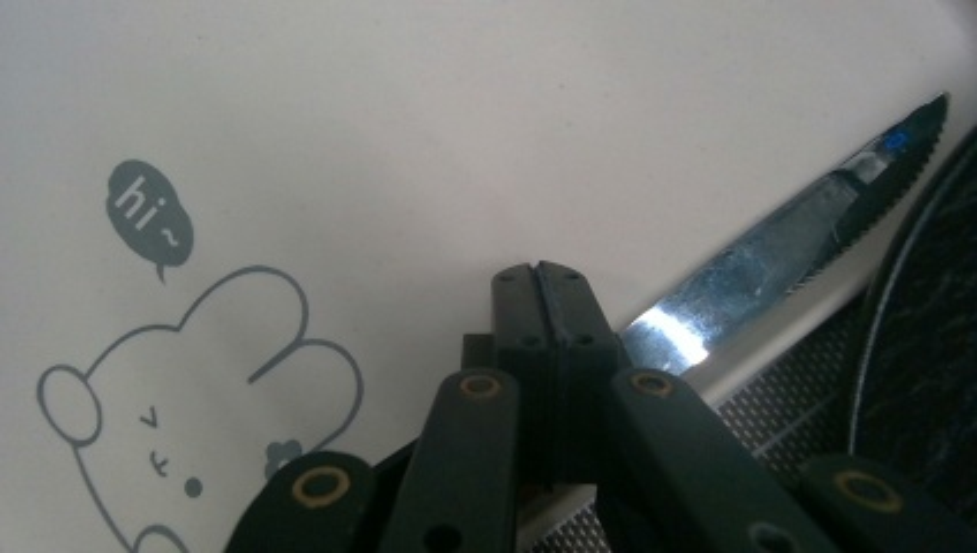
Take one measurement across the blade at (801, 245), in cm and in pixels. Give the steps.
Real size ≈ 1.6 cm
Edges: (775, 210), (819, 269)
Size in the image = √((819 − 775)² + (269 − 210)²) = 74 px
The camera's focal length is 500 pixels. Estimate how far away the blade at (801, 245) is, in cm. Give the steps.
Depth = focal length × real size / size in the image = 500 × 1.6 / 74 = 10.8 cm
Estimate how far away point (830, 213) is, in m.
0.11
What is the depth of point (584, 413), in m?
0.08
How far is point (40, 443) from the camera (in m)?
0.12
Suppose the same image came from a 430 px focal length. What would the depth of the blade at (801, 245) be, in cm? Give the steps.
Depth = focal length × real size / size in the image = 430 × 1.6 / 74 = 9.3 cm
